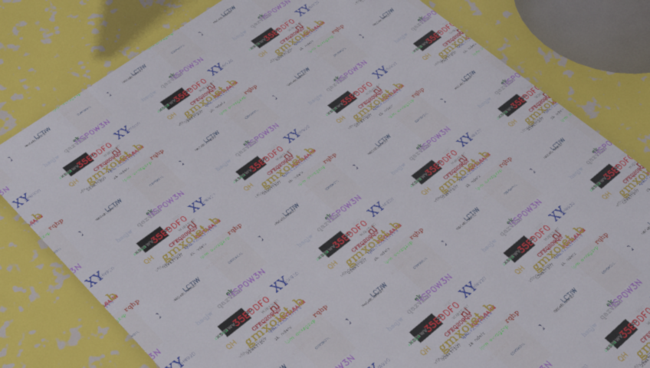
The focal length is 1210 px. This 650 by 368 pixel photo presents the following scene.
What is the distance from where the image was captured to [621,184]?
1.679 feet

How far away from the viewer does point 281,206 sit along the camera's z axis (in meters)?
0.51

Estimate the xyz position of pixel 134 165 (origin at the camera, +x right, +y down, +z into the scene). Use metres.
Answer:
(-0.083, -0.008, 0.526)

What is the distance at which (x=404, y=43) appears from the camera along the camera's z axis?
56.2 cm

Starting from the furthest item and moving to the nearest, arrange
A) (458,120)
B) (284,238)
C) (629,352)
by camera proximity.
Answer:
(458,120) → (284,238) → (629,352)

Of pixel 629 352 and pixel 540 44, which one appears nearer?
pixel 629 352

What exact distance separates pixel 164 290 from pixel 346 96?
0.12 m

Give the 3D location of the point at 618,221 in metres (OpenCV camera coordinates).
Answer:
(0.121, 0.015, 0.501)

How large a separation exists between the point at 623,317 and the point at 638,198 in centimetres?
5.8

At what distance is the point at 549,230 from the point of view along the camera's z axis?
0.50m

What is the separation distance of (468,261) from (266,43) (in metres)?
0.15

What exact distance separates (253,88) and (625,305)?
19.1cm

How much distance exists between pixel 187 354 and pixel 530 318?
13.5cm

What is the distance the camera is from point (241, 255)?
49.7cm

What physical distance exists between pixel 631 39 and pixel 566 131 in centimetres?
5.0

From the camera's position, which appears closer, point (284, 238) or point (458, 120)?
point (284, 238)

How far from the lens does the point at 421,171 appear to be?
20.44 inches

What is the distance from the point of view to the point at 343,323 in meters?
0.48

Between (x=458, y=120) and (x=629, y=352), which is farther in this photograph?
(x=458, y=120)

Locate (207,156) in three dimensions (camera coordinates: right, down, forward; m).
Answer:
(-0.051, -0.012, 0.528)

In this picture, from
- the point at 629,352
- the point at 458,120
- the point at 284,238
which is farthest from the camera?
the point at 458,120

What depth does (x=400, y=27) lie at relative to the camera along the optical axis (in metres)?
0.57

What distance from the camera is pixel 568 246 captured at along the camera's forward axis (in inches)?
19.48
